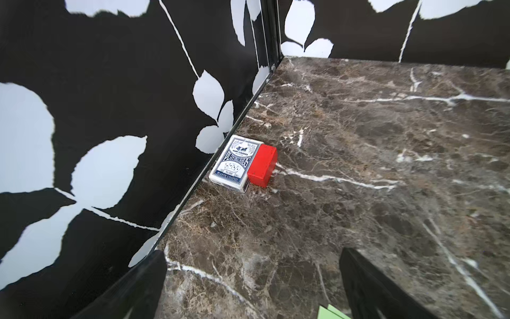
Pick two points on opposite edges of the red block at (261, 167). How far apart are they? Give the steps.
Real span ≈ 6.4 cm
Opposite edges: (254, 184), (271, 146)
Span in the image = √((271 − 254)² + (184 − 146)²) = 42 px
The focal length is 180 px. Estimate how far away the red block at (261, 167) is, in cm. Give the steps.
Distance from the camera = focal length × real span ÷ span in the image = 180 × 6.4 ÷ 42 = 27.4 cm
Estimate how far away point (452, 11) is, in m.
0.32
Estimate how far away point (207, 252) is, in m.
0.25
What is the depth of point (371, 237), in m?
0.22
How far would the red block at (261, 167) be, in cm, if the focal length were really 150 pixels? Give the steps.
Distance from the camera = focal length × real span ÷ span in the image = 150 × 6.4 ÷ 42 = 22.9 cm
